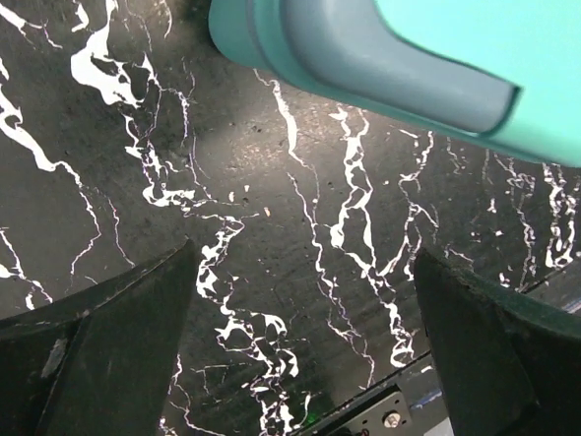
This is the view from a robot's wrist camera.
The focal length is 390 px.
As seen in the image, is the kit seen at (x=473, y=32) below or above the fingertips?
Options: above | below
above
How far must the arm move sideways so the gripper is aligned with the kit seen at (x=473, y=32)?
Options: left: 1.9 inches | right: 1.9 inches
right: 1.9 inches
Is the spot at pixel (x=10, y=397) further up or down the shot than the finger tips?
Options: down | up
down
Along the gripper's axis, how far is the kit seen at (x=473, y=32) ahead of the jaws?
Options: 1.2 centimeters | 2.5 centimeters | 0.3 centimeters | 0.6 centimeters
2.5 centimeters
